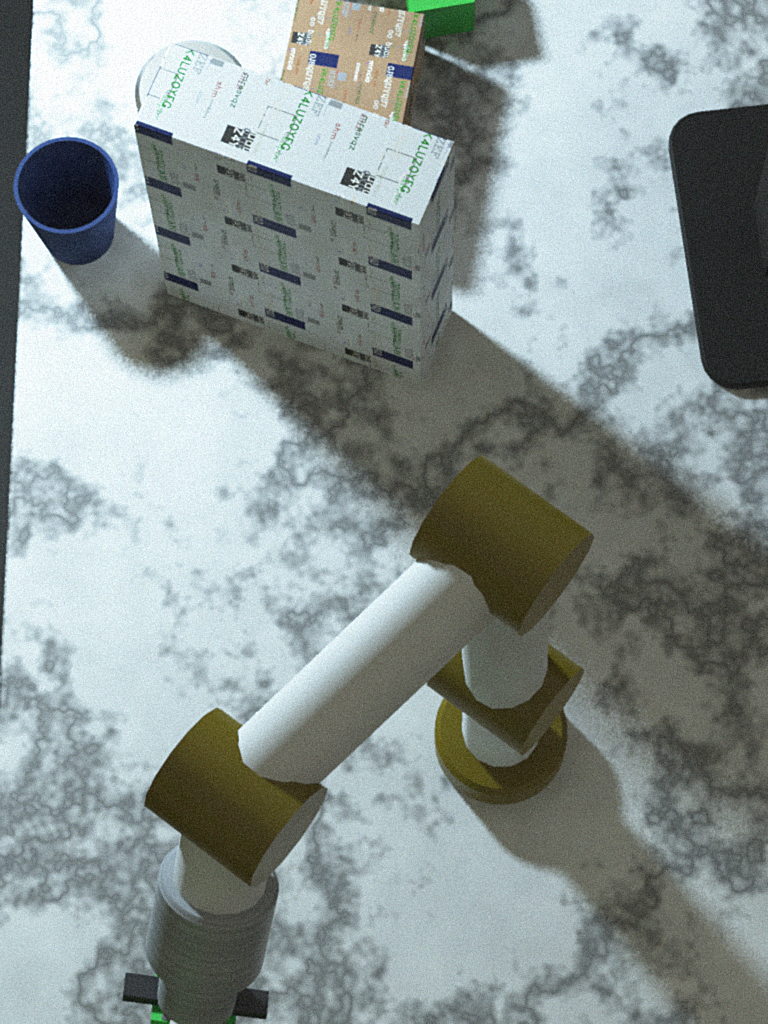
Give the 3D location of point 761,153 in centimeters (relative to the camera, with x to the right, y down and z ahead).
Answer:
(27.9, -26.5, 238.4)

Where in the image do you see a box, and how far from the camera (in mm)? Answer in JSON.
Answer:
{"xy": [299, 212], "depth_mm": 2122}

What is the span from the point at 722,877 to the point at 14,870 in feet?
1.605

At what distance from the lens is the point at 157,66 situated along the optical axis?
7.826ft

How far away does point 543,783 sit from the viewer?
2.222 metres

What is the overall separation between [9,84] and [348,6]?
3.568 ft

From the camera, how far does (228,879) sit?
1.819m

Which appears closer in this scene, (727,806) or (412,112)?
(727,806)

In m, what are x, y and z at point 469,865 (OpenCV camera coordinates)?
(0.059, 0.244, 2.228)

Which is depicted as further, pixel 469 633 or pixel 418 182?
pixel 418 182

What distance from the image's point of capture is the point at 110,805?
2.245 metres

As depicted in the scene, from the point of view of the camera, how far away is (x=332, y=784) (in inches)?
88.48

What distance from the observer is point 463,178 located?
2.392 m

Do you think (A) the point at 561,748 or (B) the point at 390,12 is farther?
(B) the point at 390,12

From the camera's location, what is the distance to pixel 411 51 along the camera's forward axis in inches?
92.90

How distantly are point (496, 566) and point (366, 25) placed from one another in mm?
726

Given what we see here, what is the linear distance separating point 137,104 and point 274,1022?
68.2cm

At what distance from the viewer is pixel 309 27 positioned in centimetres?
236.7
